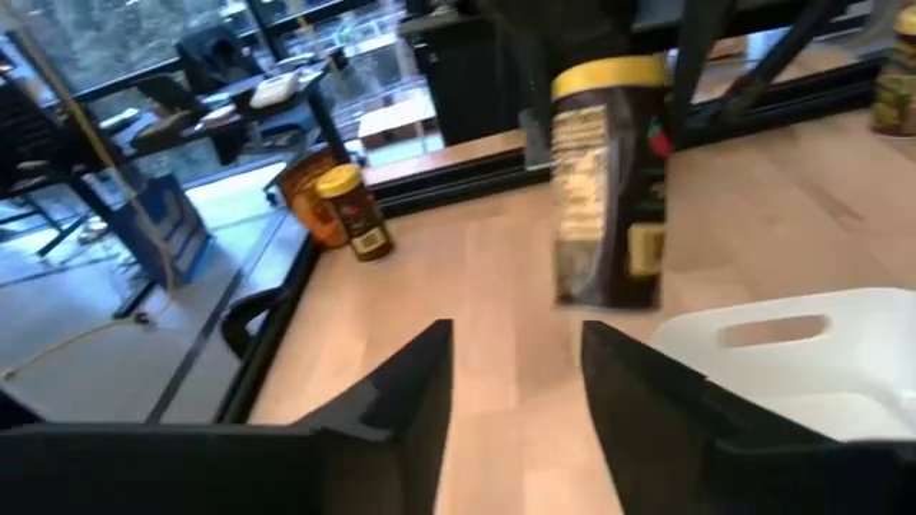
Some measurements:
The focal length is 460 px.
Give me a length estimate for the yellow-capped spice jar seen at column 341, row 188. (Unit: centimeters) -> It's about 11.3 centimeters long.
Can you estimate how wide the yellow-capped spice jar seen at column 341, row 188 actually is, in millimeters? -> It's about 44 millimeters across.
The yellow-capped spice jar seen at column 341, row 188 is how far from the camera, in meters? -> Estimated at 0.488 meters.
